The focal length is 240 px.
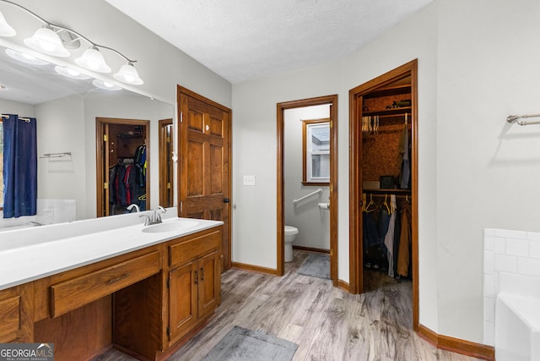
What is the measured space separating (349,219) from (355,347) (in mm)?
1108

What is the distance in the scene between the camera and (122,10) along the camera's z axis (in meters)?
1.77

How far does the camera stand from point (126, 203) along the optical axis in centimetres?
188

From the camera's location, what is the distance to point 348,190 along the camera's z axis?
8.13ft

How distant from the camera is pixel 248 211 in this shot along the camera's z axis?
3064mm

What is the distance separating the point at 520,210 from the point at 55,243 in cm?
282

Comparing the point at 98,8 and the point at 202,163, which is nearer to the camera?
the point at 98,8

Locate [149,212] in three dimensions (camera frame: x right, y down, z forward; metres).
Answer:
(-1.03, 0.28, 2.04)

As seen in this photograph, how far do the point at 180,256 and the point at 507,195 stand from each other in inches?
85.3

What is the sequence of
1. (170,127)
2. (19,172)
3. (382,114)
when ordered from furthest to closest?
(382,114)
(170,127)
(19,172)

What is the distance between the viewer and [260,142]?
2.98 m

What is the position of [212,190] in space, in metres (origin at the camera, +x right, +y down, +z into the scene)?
(-0.68, 0.12, 2.77)

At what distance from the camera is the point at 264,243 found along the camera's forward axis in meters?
2.97

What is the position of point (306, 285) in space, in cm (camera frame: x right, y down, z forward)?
(41, 118, 268)

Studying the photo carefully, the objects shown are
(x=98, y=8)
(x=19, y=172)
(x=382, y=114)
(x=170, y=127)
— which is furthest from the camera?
(x=382, y=114)

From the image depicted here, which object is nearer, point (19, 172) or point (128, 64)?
point (19, 172)

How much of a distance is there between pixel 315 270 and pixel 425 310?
1.45 metres

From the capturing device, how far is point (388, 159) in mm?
3174

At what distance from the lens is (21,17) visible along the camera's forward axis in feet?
4.27

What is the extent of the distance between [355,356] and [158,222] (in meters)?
1.74

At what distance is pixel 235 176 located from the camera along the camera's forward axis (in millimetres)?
3125

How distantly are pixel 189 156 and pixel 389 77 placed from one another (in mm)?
1994

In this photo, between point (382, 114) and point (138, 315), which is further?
point (382, 114)
